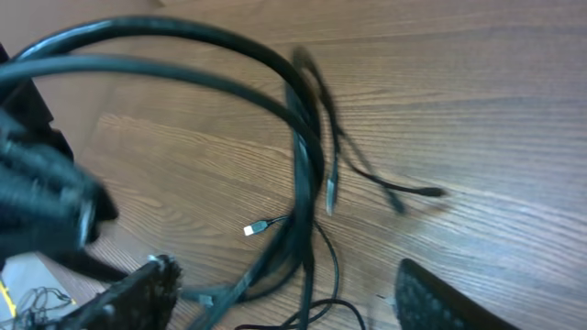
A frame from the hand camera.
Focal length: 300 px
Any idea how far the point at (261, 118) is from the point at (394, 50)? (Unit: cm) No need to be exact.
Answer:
Somewhere around 25 cm.
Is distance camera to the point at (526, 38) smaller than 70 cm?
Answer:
yes
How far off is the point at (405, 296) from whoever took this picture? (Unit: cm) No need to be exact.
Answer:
Somewhere near 9 cm.
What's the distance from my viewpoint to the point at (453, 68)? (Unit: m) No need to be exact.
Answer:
Somewhere near 0.39 m.
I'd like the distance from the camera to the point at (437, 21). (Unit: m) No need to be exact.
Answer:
I'd say 0.43 m.
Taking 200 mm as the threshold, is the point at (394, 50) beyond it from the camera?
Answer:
yes
